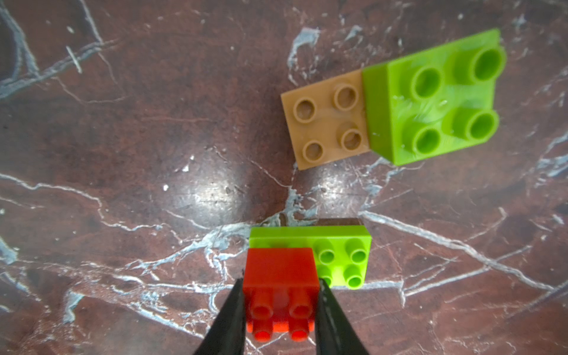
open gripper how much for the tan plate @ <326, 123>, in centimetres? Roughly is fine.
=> Approximately 3cm.
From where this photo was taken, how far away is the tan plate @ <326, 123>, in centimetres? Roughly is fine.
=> 8cm, roughly.
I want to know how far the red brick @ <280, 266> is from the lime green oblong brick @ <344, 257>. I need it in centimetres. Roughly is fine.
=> roughly 4cm
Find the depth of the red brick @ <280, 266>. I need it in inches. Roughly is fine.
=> The camera is 3in from the red brick @ <280, 266>.
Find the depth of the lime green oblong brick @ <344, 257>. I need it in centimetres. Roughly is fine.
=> It's roughly 11cm from the lens.
